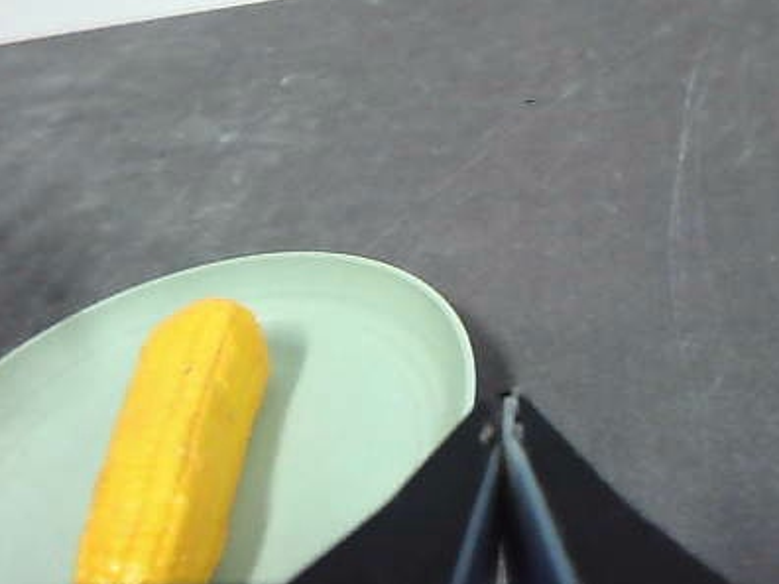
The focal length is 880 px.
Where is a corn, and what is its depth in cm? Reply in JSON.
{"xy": [158, 525], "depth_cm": 24.2}
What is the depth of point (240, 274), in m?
0.37
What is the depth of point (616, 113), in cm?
48.5
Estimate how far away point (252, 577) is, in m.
0.26
